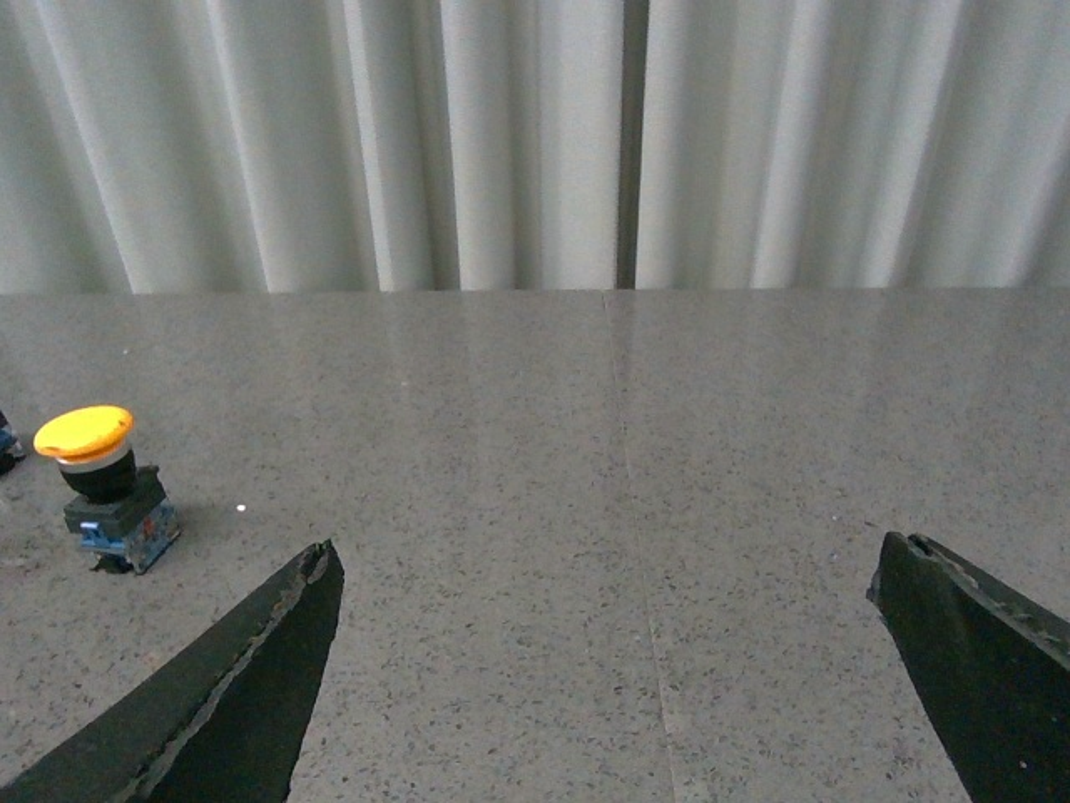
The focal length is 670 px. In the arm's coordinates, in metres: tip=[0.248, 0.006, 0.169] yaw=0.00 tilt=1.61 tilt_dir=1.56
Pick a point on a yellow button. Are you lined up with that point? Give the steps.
Yellow button: pixel (97, 487)
Going straight down, the gripper lands: below the image
Error right in the image ~ -0.212 m
Error up in the image ~ 0.173 m
Image right, in the arm's axes = (cos(yaw), sin(yaw)) = (cos(0.00), sin(0.00)) = (1.000, 0.000)
Image up, in the arm's axes = (-sin(yaw), cos(yaw)) = (0.000, 1.000)
Move = error right * image right + error up * image up = -0.212 * (1.000, 0.000) + 0.173 * (0.000, 1.000) = (-0.212, 0.173) m
Goal = tip + move = (0.248, 0.006) + (-0.212, 0.173) = (0.036, 0.179) m
Distance to move = sqrt((-0.212)**2 + 0.173**2) = 0.274 m
Lined up (within 0.02 m)? 0.274 >= 0.02, so no
